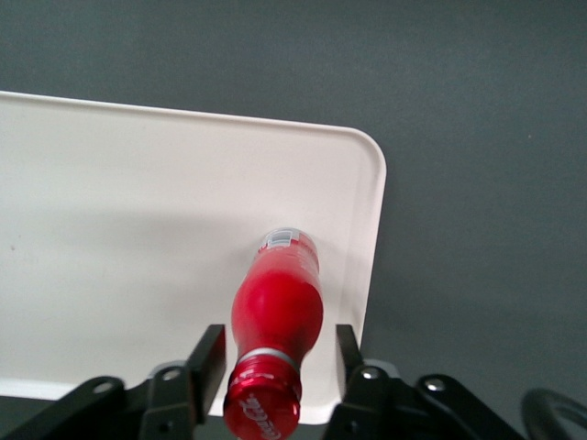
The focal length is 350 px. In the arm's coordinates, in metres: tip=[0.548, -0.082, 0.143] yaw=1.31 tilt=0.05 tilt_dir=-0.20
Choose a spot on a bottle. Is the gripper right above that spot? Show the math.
Bottle: at (277, 311)
Going straight down, the gripper lands at: (275, 341)
Error right in the picture ≈ 0.001 m
Error up in the picture ≈ 0.014 m
Picture right, in the arm's axes = (cos(yaw), sin(yaw)) = (cos(1.31), sin(1.31)) = (0.258, 0.966)
Picture up, in the arm's axes = (-sin(yaw), cos(yaw)) = (-0.966, 0.258)
Move = error right × picture right + error up × picture up = 0.001 × (0.258, 0.966) + 0.014 × (-0.966, 0.258) = (-0.013, 0.005) m
Target = tip + move = (0.548, -0.082) + (-0.013, 0.005) = (0.535, -0.077) m
Length of the move = √((-0.013)² + 0.005²) = 0.014 m
Lined up (within 0.02 m)? 0.014 < 0.02, so yes
